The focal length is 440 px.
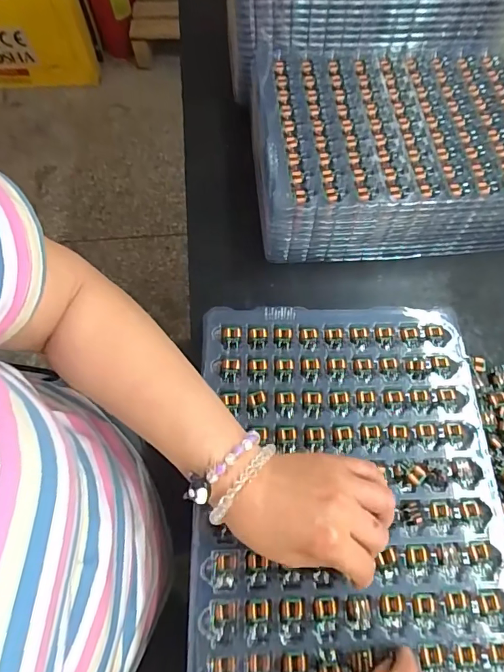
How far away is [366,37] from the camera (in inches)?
18.81

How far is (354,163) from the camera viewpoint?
424 millimetres

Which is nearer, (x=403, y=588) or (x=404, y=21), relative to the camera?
(x=403, y=588)

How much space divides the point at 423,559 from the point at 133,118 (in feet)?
5.49

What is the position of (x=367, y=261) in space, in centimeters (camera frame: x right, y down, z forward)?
(12.6, -8.1, 46.4)

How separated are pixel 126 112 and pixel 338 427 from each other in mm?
1591

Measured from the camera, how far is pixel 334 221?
41.0cm

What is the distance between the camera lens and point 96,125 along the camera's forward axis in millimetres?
1602

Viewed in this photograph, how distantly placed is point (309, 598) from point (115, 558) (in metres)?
0.14

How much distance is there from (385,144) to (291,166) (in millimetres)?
101

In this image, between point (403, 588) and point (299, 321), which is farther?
point (299, 321)

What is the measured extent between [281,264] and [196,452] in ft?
0.77

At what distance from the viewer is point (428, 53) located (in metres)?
0.49

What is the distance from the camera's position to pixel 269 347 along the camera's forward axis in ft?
1.31

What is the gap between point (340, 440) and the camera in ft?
1.21

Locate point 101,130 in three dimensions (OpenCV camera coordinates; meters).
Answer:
(-0.527, -0.738, 1.584)

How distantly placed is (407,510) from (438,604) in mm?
64

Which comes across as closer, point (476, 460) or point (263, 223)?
point (476, 460)

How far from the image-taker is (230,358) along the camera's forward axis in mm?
398

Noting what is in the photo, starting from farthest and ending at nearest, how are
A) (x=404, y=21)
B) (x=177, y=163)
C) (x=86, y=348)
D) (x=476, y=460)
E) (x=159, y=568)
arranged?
(x=177, y=163)
(x=404, y=21)
(x=159, y=568)
(x=476, y=460)
(x=86, y=348)

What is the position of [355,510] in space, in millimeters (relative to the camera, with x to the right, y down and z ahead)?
(68, 113, 287)

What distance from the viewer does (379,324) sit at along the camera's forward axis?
408 millimetres

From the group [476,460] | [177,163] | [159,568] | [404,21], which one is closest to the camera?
[476,460]
